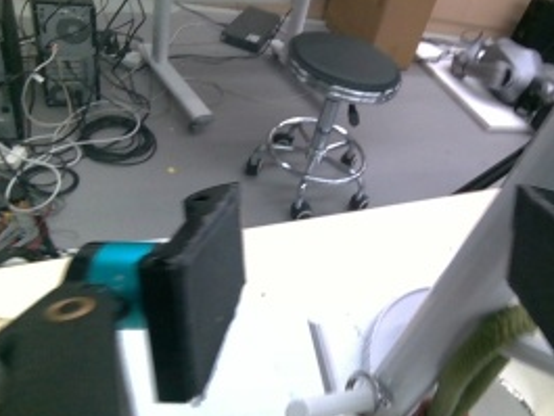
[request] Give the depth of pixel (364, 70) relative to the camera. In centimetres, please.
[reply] 116.3 centimetres.
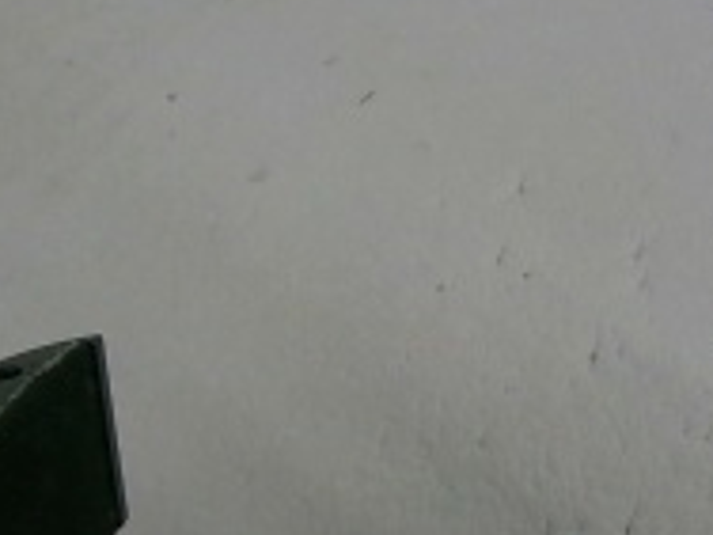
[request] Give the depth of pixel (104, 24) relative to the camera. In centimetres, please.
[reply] 20.9 centimetres.
